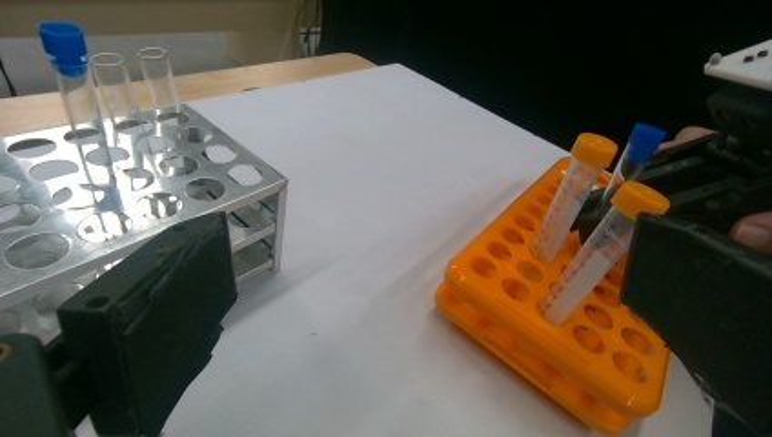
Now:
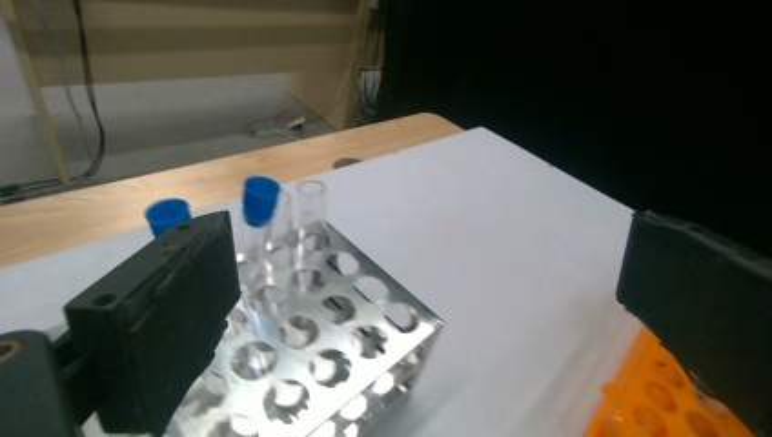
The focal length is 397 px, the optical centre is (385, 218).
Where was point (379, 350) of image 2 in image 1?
[213, 195]
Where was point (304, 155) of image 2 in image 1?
[210, 84]
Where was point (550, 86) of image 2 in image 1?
[484, 39]
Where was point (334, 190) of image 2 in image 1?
[234, 106]
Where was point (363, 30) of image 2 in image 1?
out of view
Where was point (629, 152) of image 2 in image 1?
[555, 101]
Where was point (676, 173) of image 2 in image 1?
[597, 120]
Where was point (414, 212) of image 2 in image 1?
[312, 129]
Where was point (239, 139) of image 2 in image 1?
hidden
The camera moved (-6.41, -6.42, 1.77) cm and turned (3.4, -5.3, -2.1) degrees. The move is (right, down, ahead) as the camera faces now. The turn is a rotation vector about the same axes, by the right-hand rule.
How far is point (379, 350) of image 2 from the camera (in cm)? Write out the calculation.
In image 1: (213, 195)
Lens distortion: small
With the camera's turn undone = (213, 195) rotated by (-3.4, 5.3, 2.1) degrees = (256, 214)
Shift in y = 214 - 350 = -136 px
Pixels from centre = 214 - 218 = -4 px
Depth = (focal length · move down - pixels from centre · move ahead) / shift = (397 · (-6.42) - (-4) · 1.77) / (-136) = (-2548.74 - (-7.08)) / (-136) = -2541.66 / (-136) = 18.7 cm
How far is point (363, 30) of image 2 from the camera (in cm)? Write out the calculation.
In image 1: out of view, so can't triangulate
Depth ≈ 172.6 cm
